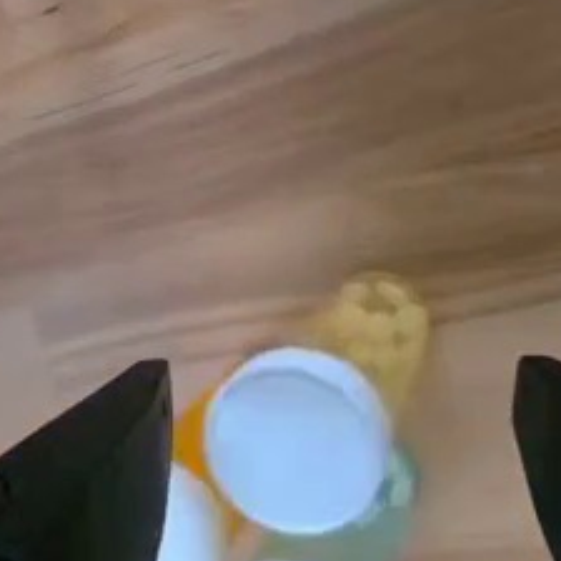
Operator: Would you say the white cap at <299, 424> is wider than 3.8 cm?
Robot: No.
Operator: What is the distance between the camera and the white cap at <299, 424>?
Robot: About 11.4 cm.
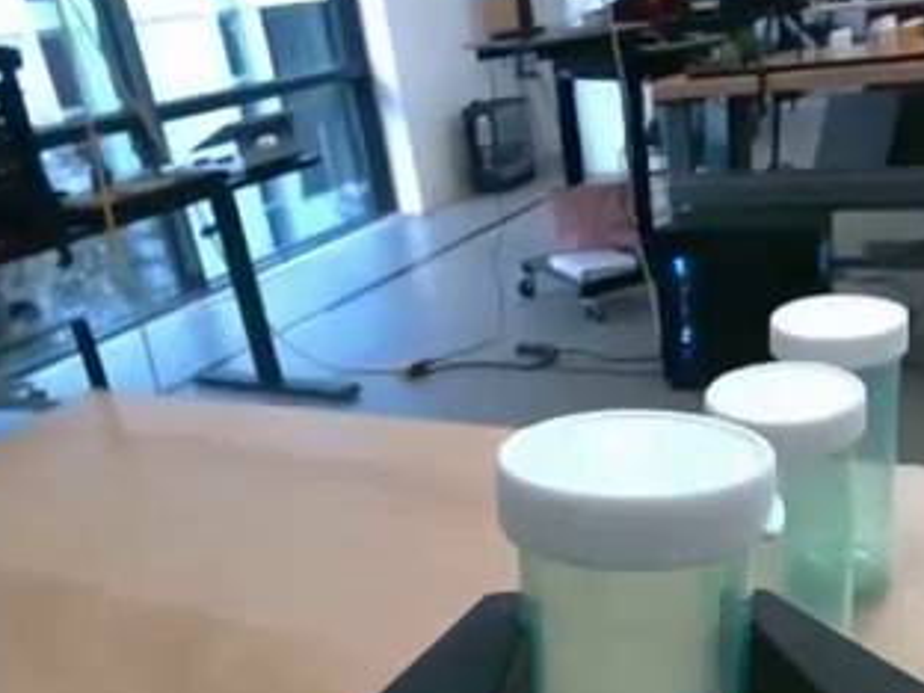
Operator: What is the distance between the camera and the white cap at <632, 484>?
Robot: About 8.8 cm.
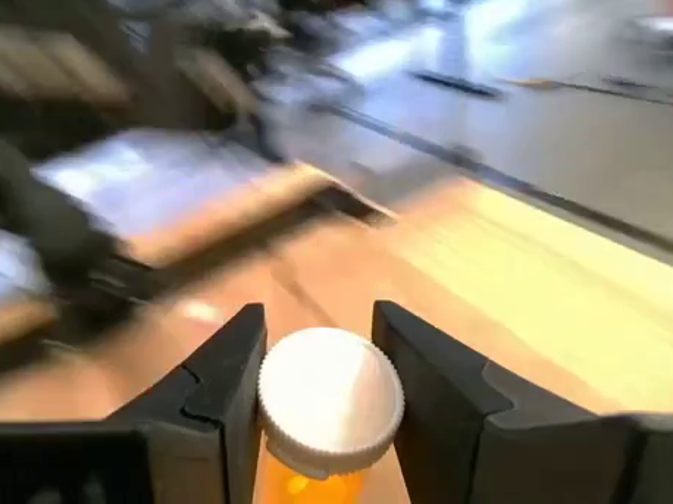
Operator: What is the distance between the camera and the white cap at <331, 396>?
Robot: About 7.9 cm.
